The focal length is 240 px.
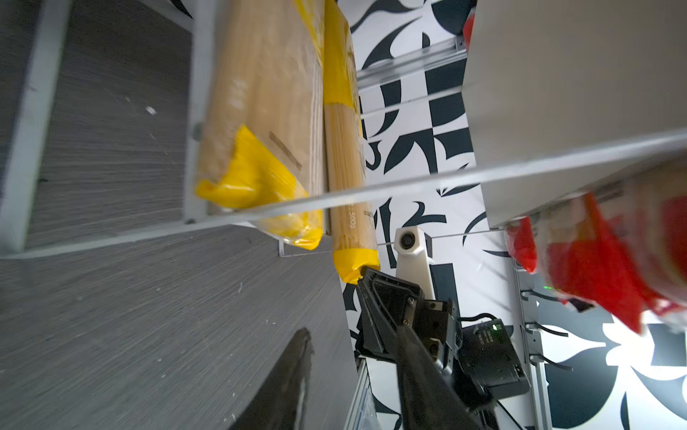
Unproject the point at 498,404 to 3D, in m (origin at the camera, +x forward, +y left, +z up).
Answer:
(0.274, -0.166, -0.212)

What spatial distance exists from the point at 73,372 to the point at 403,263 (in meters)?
0.276

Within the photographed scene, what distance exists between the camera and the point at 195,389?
242mm

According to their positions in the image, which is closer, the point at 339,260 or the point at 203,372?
the point at 339,260

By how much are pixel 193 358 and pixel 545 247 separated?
333 millimetres

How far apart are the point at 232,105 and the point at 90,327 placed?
0.689ft

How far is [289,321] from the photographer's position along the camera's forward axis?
1.328ft

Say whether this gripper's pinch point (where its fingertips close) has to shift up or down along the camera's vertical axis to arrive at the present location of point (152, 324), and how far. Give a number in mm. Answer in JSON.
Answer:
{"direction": "down", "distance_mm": 48}

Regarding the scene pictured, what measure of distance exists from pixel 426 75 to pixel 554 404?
2.716ft

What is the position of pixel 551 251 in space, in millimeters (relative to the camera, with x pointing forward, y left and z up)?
(170, -141, -31)

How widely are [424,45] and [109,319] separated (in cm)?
65.7

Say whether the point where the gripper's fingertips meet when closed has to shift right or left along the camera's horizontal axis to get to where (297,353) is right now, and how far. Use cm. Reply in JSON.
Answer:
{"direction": "left", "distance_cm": 1.7}

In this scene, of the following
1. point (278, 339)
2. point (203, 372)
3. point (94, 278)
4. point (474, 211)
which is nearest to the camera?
point (94, 278)

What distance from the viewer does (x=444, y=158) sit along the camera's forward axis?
0.598 metres

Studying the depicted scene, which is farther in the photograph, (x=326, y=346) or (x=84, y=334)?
(x=326, y=346)

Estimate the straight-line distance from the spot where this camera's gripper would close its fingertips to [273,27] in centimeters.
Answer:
13.9

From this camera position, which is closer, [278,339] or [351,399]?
[278,339]

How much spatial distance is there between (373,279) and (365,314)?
32 millimetres

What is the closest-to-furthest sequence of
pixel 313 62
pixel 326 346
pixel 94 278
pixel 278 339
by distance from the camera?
pixel 313 62, pixel 94 278, pixel 278 339, pixel 326 346

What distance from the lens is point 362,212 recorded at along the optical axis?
0.684 ft

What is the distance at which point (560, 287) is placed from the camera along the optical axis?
165 mm

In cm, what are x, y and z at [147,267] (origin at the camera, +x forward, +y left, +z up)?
(21.6, 18.5, -5.2)

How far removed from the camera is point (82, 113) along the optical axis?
19.0cm

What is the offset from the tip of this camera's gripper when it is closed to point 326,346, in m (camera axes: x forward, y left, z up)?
(0.421, 0.056, -0.232)

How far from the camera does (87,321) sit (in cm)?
17.5

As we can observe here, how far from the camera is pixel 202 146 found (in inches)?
3.16

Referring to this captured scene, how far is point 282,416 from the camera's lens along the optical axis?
6.2cm
